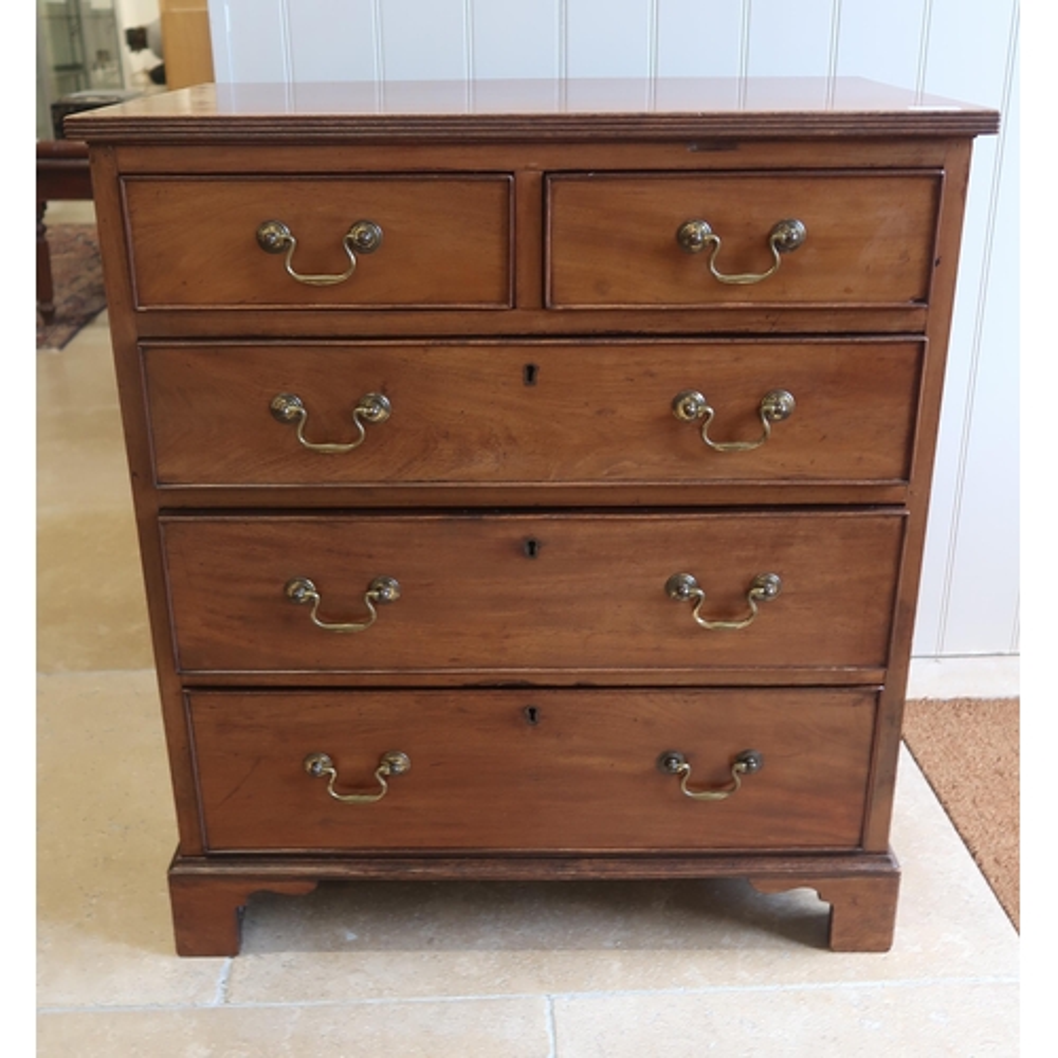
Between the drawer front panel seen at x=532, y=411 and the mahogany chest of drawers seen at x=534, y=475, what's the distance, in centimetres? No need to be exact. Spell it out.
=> six centimetres
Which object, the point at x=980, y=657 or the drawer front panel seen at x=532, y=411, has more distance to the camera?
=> the point at x=980, y=657
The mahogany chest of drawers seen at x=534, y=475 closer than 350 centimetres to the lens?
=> yep
